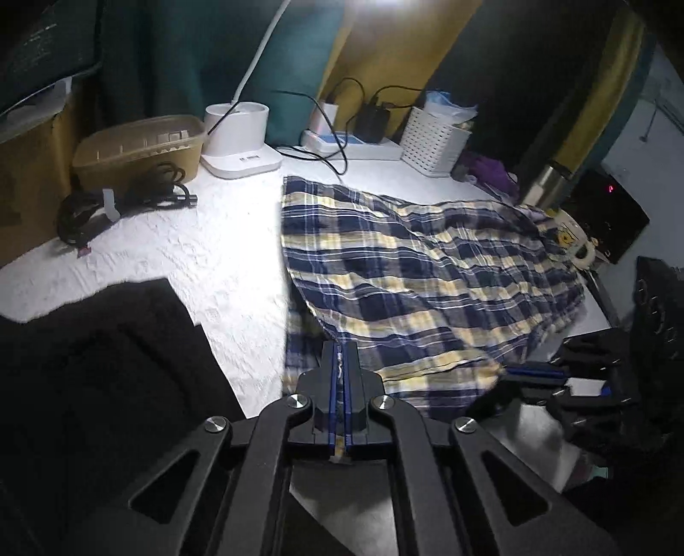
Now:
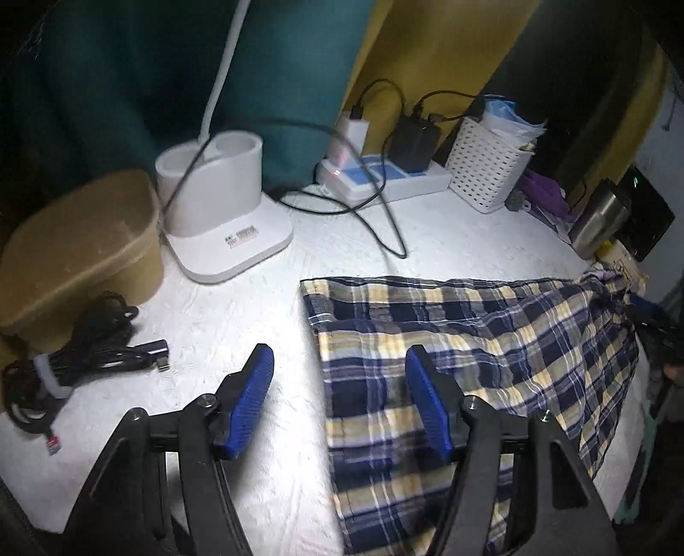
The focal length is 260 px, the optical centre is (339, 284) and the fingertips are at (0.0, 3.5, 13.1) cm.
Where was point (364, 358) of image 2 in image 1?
[305, 204]
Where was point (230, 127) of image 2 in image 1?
[250, 100]
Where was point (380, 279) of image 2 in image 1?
[332, 184]
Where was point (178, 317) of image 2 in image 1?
[204, 190]
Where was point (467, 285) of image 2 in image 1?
[397, 201]
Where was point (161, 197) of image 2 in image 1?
[207, 126]
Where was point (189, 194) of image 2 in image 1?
[223, 128]
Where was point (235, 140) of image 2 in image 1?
[253, 106]
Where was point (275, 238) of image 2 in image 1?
[270, 161]
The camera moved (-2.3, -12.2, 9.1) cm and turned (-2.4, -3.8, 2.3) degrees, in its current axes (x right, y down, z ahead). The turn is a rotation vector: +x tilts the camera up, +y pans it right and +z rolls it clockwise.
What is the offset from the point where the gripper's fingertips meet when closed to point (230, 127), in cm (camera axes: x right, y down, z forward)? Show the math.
In image 1: (250, 100)
Lens distortion: too large to triangulate
Depth by eye ≈ 18.7 cm
Right of the camera ≈ -9.7 cm
Down from the camera ≈ -14.0 cm
From the fingertips = (right, down, depth) - fingertips = (-9.7, -14.0, 18.7) - (0.0, 3.5, 13.1) = (-9.7, -17.5, 5.6) cm
Between the fingers? no
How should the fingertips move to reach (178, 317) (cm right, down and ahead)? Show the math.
In image 1: (204, 190)
Lens distortion: too large to triangulate
Depth by eye ≈ 14.1 cm
Right of the camera ≈ -10.2 cm
Down from the camera ≈ 2.1 cm
From the fingertips = (right, down, depth) - fingertips = (-10.2, 2.1, 14.1) - (0.0, 3.5, 13.1) = (-10.2, -1.4, 1.0) cm
Between the fingers? no
